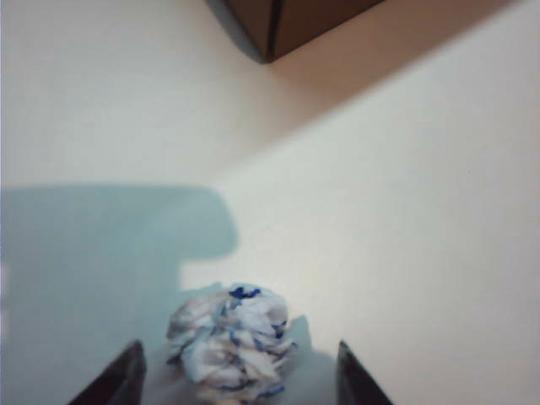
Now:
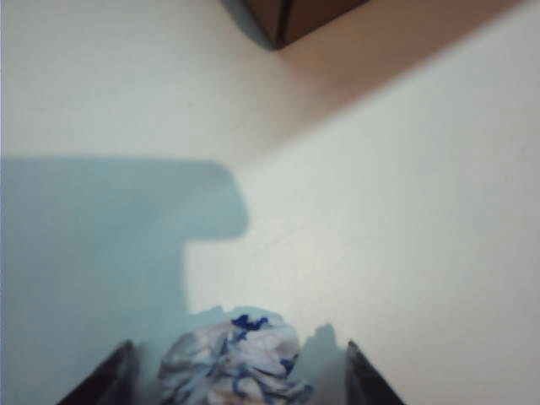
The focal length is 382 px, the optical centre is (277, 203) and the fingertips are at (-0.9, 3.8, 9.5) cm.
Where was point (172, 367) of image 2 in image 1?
[179, 326]
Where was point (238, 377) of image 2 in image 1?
[233, 332]
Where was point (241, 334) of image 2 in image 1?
[237, 303]
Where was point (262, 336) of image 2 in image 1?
[256, 302]
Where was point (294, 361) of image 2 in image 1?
[282, 328]
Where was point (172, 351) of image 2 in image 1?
[179, 312]
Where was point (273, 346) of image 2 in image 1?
[265, 311]
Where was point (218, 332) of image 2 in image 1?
[217, 299]
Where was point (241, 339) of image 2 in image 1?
[238, 305]
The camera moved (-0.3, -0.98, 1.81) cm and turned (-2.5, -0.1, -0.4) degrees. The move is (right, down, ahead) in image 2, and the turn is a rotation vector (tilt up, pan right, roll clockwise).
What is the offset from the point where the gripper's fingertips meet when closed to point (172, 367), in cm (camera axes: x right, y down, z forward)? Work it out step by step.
In image 1: (179, 326)
Lens distortion: small
With the camera's turn undone = (179, 326) rotated by (2.5, 0.1, 0.4) degrees = (180, 307)
Shift in y = 307 − 367 = -60 px
Pixels from centre = 307 − 203 = 104 px
Depth = (focal length × move down − pixels from centre × move ahead) / shift = (382 × (-0.98) − 104 × 1.81) / (-60) = (-374.36 − 188.24) / (-60) = -562.6 / (-60) = 9.4 cm
Right of the camera = (x − centre x) × depth / focal length = (172 − 277) × 9.4 / 382 = -2.6 cm
Down from the camera = (y − centre y) × depth / focal length = (367 − 203) × 9.4 / 382 = 4.0 cm
From the fingertips = (right, down, depth) − fingertips = (-2.6, 4.0, 9.4) − (-0.9, 3.8, 9.5) = (-1.7, 0.2, -0.1) cm
If I closed now, would that point be between the fingertips? yes
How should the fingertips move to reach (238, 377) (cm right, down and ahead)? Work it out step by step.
In image 1: (233, 332)
Lens distortion: small
With the camera's turn undone = (233, 332) rotated by (2.5, 0.1, 0.4) degrees = (233, 313)
Shift in y = 313 − 377 = -64 px
Pixels from centre = 313 − 203 = 110 px
Depth = (focal length × move down − pixels from centre × move ahead) / shift = (382 × (-0.98) − 110 × 1.81) / (-64) = (-374.36 − 199.1) / (-64) = -573.46 / (-64) = 9.0 cm
Right of the camera = (x − centre x) × depth / focal length = (238 − 277) × 9.0 / 382 = -0.9 cm
Down from the camera = (y − centre y) × depth / focal length = (377 − 203) × 9.0 / 382 = 4.1 cm
From the fingertips = (right, down, depth) − fingertips = (-0.9, 4.1, 9.0) − (-0.9, 3.8, 9.5) = (0.0, 0.3, -0.5) cm
If I closed now, would that point be between the fingertips? yes
